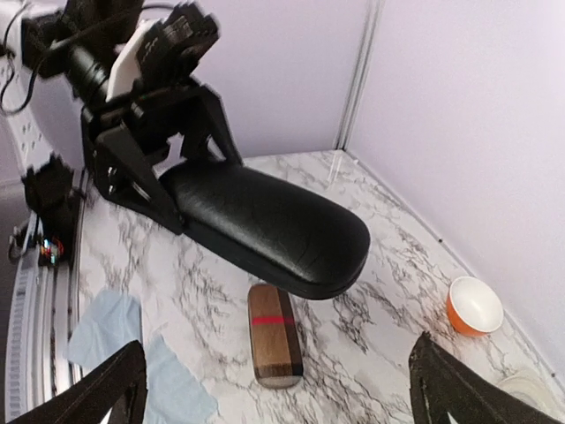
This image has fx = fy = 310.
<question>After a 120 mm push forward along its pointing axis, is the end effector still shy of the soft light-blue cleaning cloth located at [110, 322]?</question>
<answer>yes</answer>
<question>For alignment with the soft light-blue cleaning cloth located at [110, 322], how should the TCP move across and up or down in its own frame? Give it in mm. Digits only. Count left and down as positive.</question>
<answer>234, 219</answer>
